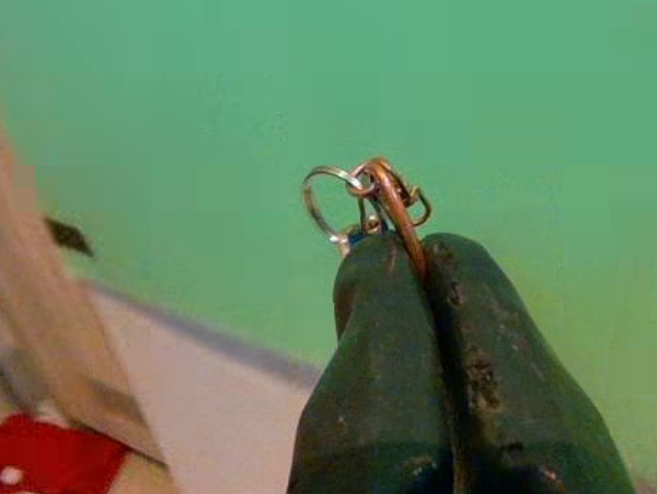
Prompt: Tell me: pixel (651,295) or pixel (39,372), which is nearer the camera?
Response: Measured from the camera, the closer of pixel (651,295) and pixel (39,372) is pixel (651,295).

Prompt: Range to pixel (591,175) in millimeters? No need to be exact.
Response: The picture puts pixel (591,175) at a depth of 135 mm.

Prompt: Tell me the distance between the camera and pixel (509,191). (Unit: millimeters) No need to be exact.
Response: Pixel (509,191) appears at a camera distance of 148 mm.

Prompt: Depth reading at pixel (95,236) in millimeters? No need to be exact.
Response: Pixel (95,236) lies at roughly 283 mm from the camera.

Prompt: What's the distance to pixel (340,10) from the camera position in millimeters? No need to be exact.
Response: The depth at pixel (340,10) is 147 mm.

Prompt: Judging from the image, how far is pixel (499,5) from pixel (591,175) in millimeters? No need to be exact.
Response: The direct distance between pixel (499,5) and pixel (591,175) works out to 46 mm.

